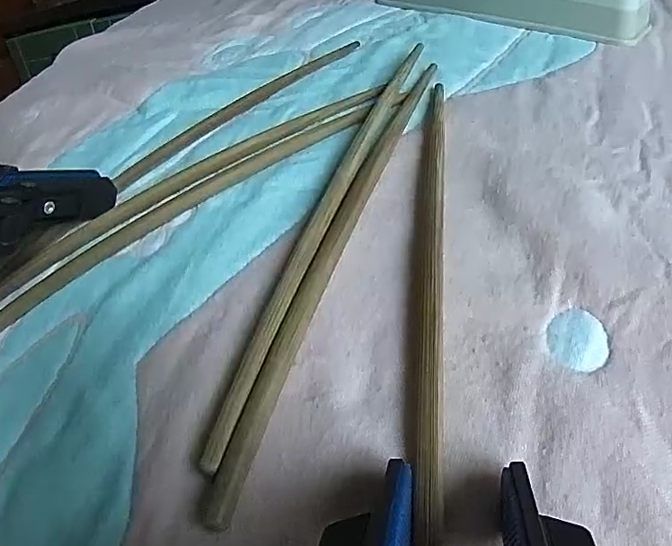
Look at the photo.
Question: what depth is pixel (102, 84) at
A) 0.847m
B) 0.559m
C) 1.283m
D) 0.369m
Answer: D)

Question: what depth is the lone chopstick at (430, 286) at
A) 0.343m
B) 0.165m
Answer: B)

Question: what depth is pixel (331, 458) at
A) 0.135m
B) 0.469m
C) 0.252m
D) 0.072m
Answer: A)

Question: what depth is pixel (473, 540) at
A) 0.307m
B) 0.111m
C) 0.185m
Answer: B)

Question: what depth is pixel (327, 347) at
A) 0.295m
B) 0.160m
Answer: B)

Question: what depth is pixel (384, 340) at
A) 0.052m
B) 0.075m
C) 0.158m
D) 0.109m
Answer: C)

